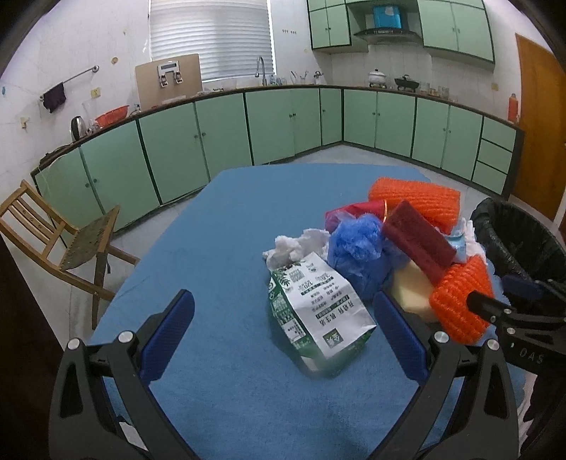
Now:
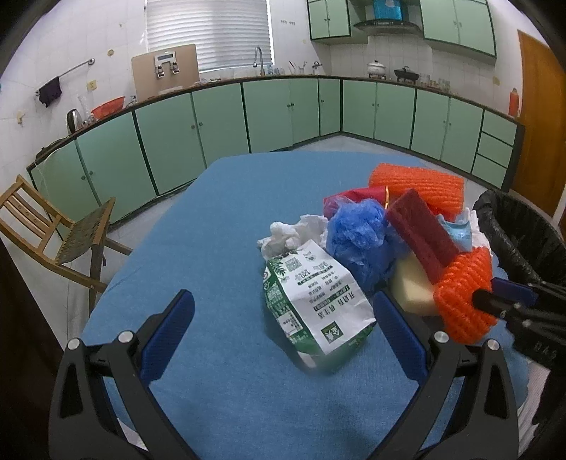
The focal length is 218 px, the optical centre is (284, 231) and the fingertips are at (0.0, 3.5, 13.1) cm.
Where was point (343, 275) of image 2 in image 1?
[343, 286]
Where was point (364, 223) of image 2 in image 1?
[362, 237]
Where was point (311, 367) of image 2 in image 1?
[313, 370]
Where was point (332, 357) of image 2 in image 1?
[333, 361]
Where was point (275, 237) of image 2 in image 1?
[279, 250]
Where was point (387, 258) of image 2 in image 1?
[385, 269]
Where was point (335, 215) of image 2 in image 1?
[335, 230]
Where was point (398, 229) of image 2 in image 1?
[395, 241]
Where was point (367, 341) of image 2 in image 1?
[365, 347]
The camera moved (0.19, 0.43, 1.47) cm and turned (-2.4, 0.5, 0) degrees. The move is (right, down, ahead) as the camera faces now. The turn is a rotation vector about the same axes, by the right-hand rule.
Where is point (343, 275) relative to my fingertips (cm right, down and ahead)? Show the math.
Same point in image 1: (343, 286)
Lens distortion: small
Corrected for the turn = (343, 286) rotated by (2.4, -0.5, 0) degrees = (340, 276)
Parallax in x = 340 - 343 = -3 px, too small to triangulate
Depth by eye ≈ 17.0 cm
Right of the camera ≈ 4.7 cm
Down from the camera ≈ 3.6 cm
From the fingertips = (right, down, depth) - fingertips = (4.7, 3.6, 17.0) - (0.0, 3.5, 13.1) = (4.7, 0.1, 3.9) cm
Between the fingers? no
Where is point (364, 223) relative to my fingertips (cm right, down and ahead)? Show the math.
Same point in image 1: (362, 237)
Lens distortion: small
Corrected for the turn = (362, 237) rotated by (2.4, -0.5, 0) degrees = (360, 228)
Parallax in y = 228 - 223 = 5 px, too small to triangulate
Depth by eye ≈ 18.3 cm
Right of the camera ≈ 7.0 cm
Down from the camera ≈ -0.8 cm
From the fingertips = (right, down, depth) - fingertips = (7.0, -0.8, 18.3) - (0.0, 3.5, 13.1) = (7.0, -4.3, 5.2) cm
Between the fingers? no
